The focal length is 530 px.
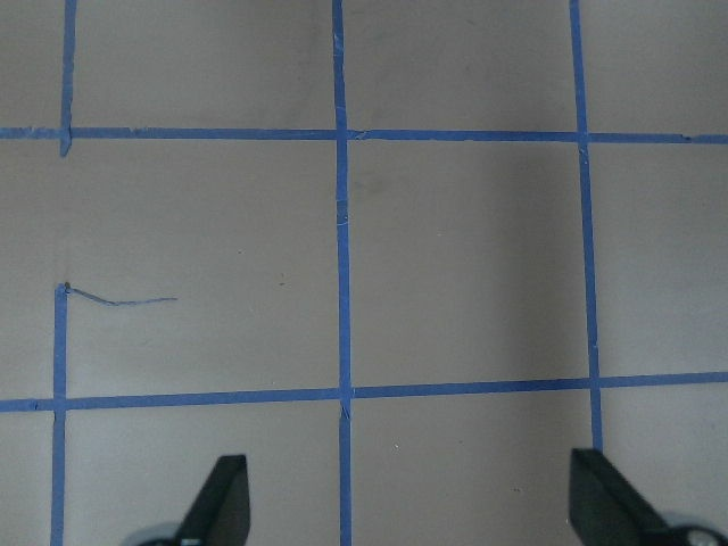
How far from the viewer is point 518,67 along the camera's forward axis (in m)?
0.520

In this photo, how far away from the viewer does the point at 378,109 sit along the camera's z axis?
1.648 feet

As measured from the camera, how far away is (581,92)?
52.5 cm

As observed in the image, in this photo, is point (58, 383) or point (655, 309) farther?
point (655, 309)

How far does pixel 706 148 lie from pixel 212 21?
1.652 feet

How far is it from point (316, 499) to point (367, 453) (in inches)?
2.40

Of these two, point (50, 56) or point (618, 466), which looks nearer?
point (50, 56)

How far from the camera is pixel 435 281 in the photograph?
49.8cm

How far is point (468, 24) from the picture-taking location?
51.7 cm

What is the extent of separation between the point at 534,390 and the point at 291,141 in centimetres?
32.7

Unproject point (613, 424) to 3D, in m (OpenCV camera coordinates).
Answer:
(0.238, 0.146, 0.508)

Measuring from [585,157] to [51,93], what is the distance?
50.2 centimetres

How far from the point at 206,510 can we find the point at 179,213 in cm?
39.9

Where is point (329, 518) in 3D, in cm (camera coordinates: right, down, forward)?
(-3.3, 22.0, 47.4)

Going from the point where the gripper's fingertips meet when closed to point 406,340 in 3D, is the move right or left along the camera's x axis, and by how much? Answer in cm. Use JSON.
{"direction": "right", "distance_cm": 2.6}

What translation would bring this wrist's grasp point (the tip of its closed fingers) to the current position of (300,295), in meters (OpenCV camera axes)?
(-0.072, -0.037, 0.324)

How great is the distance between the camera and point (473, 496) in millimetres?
489

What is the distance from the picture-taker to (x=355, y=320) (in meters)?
0.488

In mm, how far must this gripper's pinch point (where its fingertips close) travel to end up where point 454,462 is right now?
356

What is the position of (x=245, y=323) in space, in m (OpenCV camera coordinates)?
(-0.109, 0.046, 0.477)

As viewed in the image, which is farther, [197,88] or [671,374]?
[671,374]

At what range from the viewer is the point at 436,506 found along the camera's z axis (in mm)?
485

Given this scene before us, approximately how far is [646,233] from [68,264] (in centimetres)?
54.3

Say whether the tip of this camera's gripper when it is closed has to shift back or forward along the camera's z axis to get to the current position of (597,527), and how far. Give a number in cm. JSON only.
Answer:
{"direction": "back", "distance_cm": 3.2}

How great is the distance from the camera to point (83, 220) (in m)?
0.468
